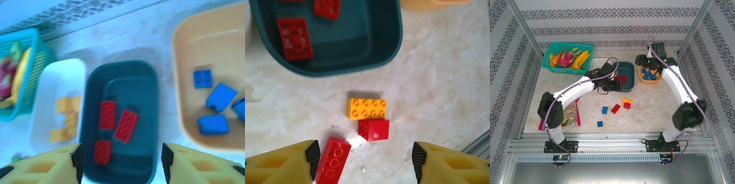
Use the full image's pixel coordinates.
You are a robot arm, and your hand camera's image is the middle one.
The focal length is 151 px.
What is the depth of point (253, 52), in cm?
18.5
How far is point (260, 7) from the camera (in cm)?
13.7
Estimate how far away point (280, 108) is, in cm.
20.2
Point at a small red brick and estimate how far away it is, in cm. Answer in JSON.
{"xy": [374, 129], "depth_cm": 23.3}
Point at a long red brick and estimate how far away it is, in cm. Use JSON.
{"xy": [333, 160], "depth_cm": 21.6}
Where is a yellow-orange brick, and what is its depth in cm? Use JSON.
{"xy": [366, 108], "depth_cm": 23.7}
